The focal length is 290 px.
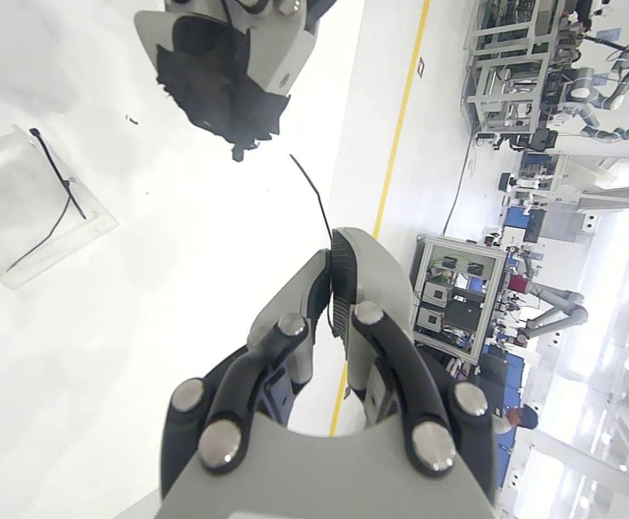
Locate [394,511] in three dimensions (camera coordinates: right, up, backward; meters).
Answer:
(0.015, -0.045, -0.052)

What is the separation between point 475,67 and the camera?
315.9 cm

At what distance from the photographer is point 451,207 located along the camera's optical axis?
3.872 metres

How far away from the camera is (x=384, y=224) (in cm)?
242.8

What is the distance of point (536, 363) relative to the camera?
490.3 cm

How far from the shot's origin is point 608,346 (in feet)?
14.812

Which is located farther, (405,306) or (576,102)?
(576,102)

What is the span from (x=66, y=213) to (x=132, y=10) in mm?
214

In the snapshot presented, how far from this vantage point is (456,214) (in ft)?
13.328

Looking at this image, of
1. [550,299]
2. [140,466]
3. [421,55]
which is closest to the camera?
[140,466]

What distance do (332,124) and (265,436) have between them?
588 millimetres

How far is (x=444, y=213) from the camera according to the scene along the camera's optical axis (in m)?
3.744

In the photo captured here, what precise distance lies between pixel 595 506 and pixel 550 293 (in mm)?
4315

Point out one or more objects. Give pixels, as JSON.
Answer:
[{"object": "thin black zip tie", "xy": [317, 198]}]

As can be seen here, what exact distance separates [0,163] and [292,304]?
313mm

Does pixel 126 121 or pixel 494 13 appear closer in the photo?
pixel 126 121

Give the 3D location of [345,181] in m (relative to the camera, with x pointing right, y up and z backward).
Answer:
(0.213, 0.520, -1.837)

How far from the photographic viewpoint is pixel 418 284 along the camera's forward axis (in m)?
3.218
